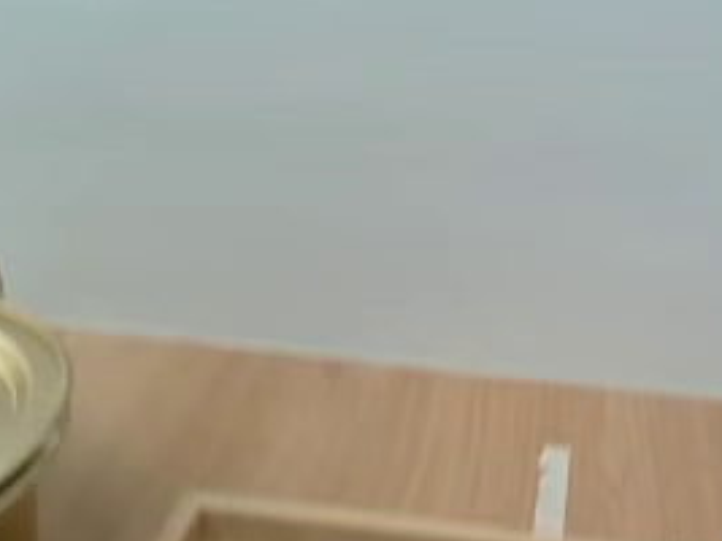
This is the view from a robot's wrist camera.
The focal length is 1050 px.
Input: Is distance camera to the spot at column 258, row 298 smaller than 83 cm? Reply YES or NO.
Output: YES
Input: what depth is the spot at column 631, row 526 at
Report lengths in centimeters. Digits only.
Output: 39.8
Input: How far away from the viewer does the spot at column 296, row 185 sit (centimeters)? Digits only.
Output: 49.2
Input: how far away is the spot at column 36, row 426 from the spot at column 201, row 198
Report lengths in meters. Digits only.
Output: 0.193
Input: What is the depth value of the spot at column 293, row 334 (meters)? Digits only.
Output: 0.527
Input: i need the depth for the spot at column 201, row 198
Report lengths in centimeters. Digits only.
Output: 50.7
